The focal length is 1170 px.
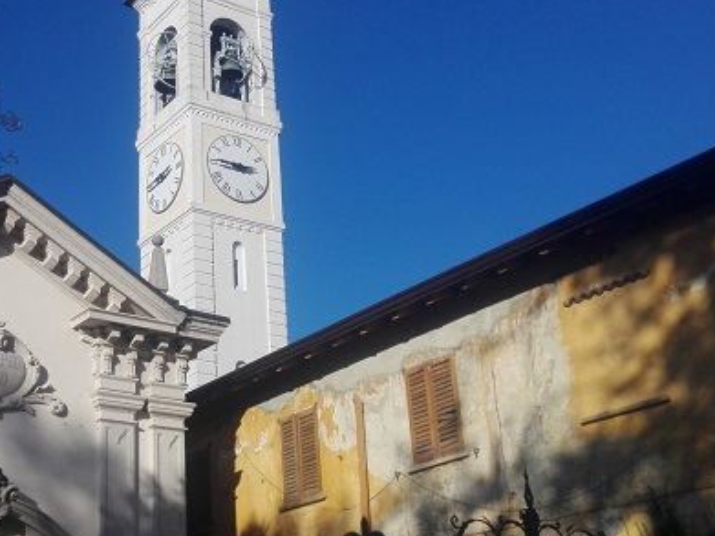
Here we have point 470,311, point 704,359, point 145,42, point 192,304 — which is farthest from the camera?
point 145,42

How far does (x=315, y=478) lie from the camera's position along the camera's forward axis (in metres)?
19.6

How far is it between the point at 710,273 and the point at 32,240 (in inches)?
399

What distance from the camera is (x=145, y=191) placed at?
45.3m

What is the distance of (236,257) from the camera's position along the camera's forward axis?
138 feet

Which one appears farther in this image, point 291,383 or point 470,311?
point 291,383

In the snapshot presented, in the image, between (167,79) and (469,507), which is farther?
(167,79)

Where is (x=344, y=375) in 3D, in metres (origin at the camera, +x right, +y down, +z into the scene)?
(-0.22, 1.79, 19.43)

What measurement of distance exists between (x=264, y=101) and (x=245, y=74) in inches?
50.6

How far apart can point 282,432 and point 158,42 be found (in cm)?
2889

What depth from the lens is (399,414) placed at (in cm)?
1816

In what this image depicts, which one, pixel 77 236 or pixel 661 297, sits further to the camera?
pixel 77 236

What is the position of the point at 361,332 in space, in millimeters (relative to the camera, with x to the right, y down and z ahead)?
(51, 1029, 18823)

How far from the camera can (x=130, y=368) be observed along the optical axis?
18.5 meters

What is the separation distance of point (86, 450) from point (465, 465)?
5739mm

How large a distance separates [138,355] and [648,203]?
8.41 m

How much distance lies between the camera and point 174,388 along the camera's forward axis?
18.9m

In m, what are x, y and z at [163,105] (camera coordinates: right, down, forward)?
(-7.68, -6.45, 45.89)

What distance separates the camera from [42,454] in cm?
1718

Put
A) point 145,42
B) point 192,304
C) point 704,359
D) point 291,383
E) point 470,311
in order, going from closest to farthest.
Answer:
point 704,359 → point 470,311 → point 291,383 → point 192,304 → point 145,42

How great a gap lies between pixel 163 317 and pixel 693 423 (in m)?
8.68

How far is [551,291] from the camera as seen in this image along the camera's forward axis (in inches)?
636

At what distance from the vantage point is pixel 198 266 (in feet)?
132
